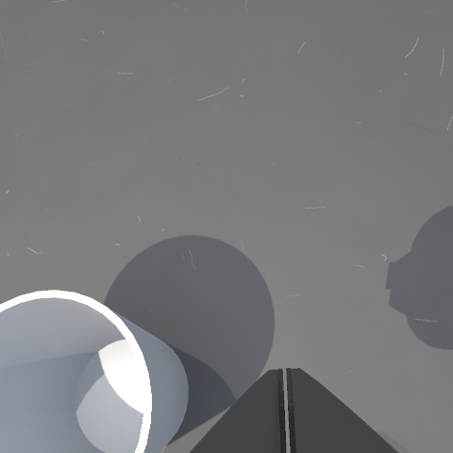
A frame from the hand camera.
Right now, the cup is 0.155 metres from the gripper tips.
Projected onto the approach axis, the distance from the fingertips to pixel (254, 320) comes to 0.103 metres.
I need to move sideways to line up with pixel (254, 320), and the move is 0.014 metres left.
